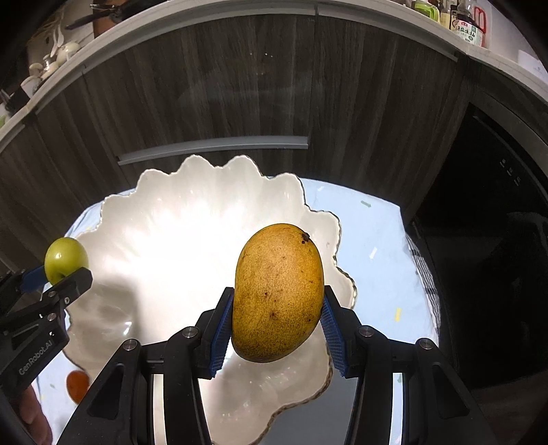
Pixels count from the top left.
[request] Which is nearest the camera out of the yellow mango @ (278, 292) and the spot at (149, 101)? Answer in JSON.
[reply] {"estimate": "yellow mango @ (278, 292)"}
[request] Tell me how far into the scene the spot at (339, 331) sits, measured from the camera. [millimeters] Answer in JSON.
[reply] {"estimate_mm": 79}
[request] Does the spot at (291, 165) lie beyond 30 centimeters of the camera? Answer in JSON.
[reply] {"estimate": true}
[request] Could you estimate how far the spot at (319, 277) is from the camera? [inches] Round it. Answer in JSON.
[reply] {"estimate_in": 4}
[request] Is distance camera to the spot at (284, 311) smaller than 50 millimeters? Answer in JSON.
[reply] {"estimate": false}
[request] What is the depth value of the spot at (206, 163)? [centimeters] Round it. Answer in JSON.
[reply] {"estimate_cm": 23}
